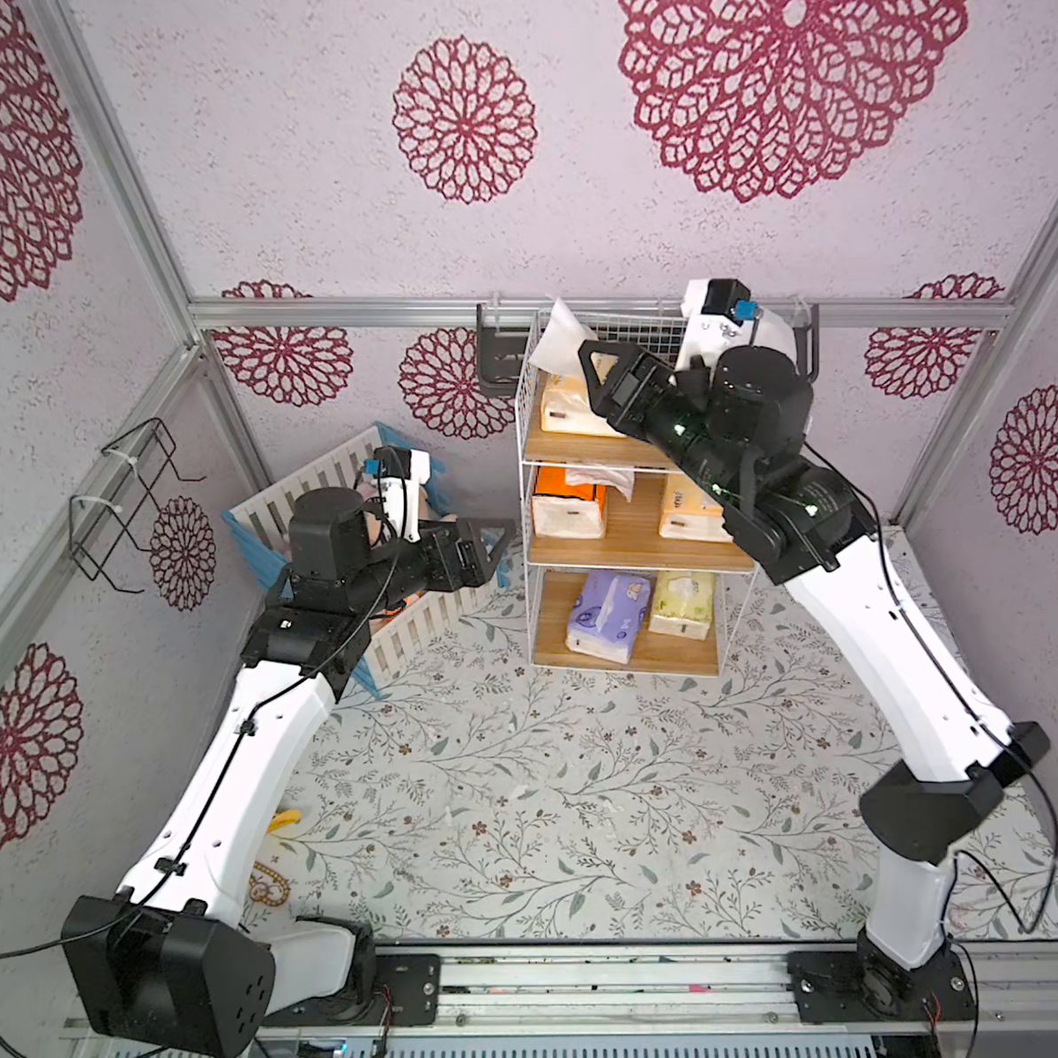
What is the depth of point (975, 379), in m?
1.031
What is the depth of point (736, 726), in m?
0.978
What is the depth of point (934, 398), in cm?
109.7
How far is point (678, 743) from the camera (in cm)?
96.2
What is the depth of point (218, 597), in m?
1.068
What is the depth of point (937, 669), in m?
0.464
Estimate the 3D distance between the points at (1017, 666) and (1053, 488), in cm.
26.6
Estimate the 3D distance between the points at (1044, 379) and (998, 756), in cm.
72.5
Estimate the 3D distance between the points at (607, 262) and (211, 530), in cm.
73.3
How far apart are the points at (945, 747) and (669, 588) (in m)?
0.609
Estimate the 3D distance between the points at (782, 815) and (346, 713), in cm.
64.1
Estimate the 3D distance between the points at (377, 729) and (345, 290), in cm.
64.0
